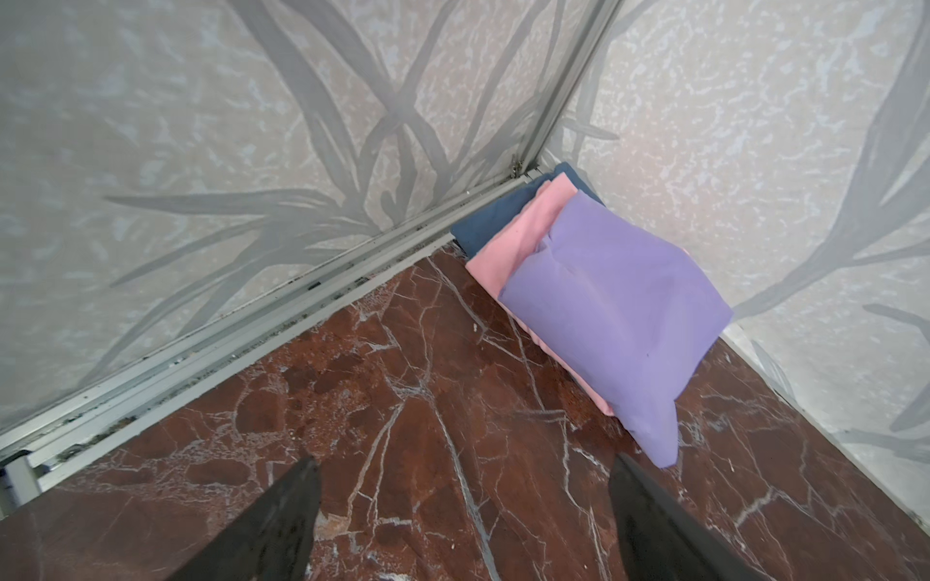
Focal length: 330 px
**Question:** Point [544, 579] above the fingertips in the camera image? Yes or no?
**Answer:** No.

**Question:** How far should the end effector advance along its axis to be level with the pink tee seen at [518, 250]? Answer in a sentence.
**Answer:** Ignoring sideways offset, the pink tee seen at [518, 250] is ahead of the fingertips along the approach axis by 260 mm.

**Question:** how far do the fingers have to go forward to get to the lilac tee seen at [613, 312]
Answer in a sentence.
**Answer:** Looking down the gripper's axis, the fingertips are behind the lilac tee seen at [613, 312] by 201 mm.

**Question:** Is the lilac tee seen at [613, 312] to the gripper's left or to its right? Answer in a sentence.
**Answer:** Measured against the claw, the lilac tee seen at [613, 312] lies right.

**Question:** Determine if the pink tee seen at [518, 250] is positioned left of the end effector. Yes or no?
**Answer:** No.

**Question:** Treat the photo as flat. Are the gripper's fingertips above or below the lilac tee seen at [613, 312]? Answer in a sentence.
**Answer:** In the photo, the gripper's fingertips are below the lilac tee seen at [613, 312].

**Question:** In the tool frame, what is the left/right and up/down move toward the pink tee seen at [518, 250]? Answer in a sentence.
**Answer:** To center the pink tee seen at [518, 250] on the tool axis, the gripper moves 62 mm right and 31 mm down.

